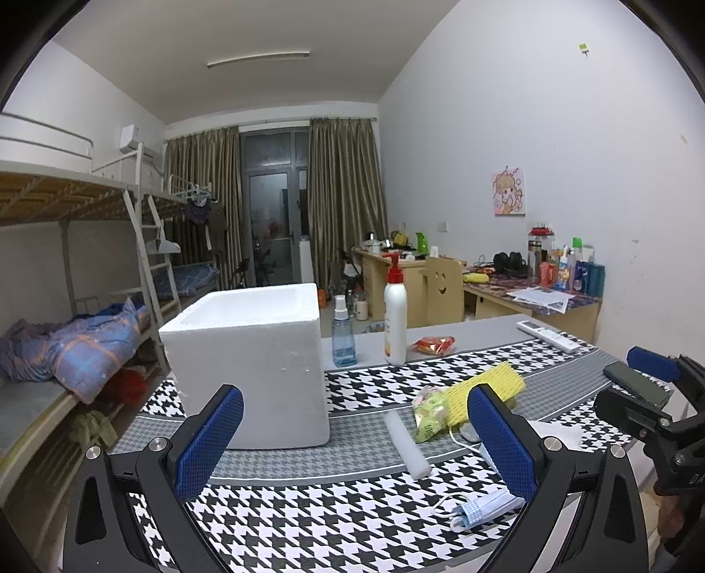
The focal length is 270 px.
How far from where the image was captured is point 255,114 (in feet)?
10.21

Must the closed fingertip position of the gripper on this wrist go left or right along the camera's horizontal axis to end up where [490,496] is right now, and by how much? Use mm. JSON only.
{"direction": "right", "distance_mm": 110}

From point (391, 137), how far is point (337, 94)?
3.619ft

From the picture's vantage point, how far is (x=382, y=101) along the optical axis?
3175 millimetres

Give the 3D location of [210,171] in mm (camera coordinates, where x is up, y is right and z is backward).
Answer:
(1948, -2067, -3146)

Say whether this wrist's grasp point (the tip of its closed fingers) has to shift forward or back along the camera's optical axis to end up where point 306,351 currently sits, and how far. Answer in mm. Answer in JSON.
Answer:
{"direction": "forward", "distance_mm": 121}

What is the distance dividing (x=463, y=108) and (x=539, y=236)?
1287 mm

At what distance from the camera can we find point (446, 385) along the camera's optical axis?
1.311 feet

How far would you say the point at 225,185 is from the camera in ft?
10.70

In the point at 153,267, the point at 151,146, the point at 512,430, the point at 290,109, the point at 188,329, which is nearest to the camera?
the point at 512,430

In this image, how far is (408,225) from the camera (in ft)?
10.13

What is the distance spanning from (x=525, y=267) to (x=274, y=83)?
11.837 feet

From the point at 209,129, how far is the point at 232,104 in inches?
20.42

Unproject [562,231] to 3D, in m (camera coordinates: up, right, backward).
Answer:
(0.391, 1.077, -1.066)

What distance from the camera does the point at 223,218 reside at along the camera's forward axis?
3297 mm

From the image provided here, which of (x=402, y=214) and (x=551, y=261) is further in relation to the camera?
(x=402, y=214)

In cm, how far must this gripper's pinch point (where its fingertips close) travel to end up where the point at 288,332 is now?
12.9

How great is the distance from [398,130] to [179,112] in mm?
3212

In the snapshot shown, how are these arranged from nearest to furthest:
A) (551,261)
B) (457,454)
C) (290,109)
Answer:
(457,454) < (551,261) < (290,109)

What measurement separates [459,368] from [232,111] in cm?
448.7

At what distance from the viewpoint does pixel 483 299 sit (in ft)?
3.47

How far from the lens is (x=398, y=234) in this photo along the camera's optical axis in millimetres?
3100

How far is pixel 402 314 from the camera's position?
45.2 cm

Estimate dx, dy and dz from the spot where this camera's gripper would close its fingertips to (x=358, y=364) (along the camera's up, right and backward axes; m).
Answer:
(-0.070, 0.006, -0.358)

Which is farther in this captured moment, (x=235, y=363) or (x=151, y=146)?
(x=151, y=146)

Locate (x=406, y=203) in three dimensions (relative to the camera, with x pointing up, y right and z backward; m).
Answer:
(1.235, 0.618, -3.054)

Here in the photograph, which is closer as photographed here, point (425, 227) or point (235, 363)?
point (235, 363)
